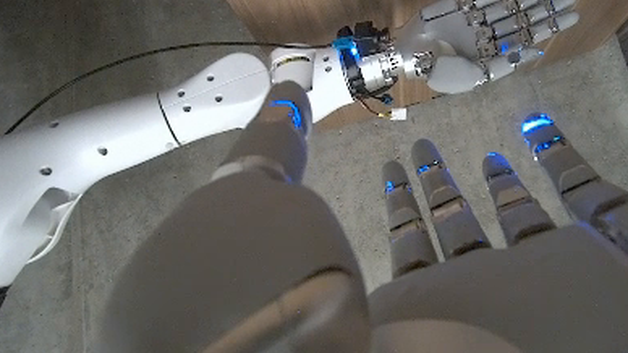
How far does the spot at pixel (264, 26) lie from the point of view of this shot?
52.6 centimeters, roughly.
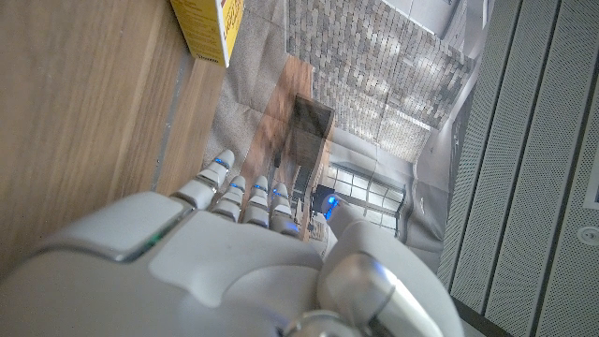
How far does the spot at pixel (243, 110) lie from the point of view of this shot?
55.2 centimeters, roughly.
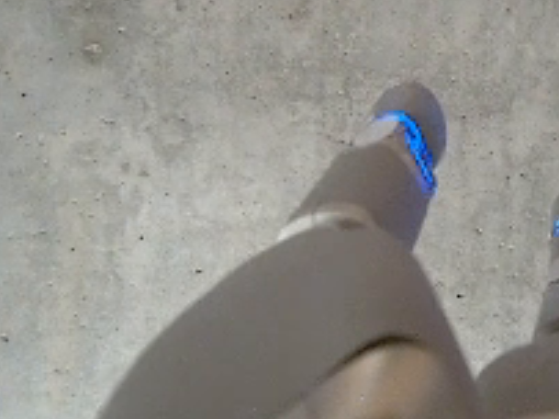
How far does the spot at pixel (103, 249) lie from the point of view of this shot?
93.9 centimeters, roughly.
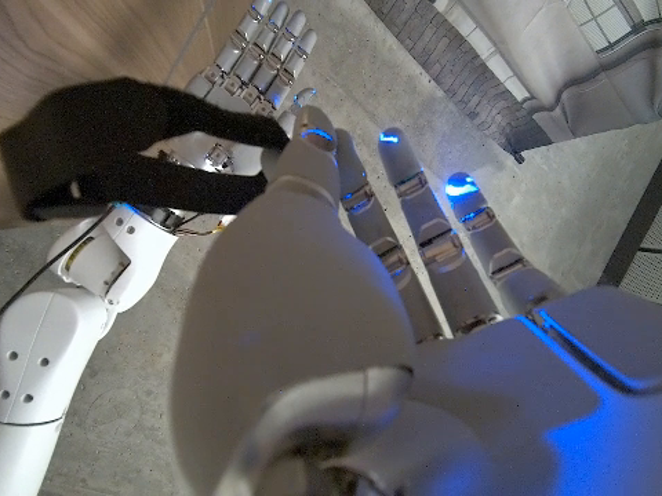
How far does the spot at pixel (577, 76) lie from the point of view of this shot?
64.4 centimeters, roughly.
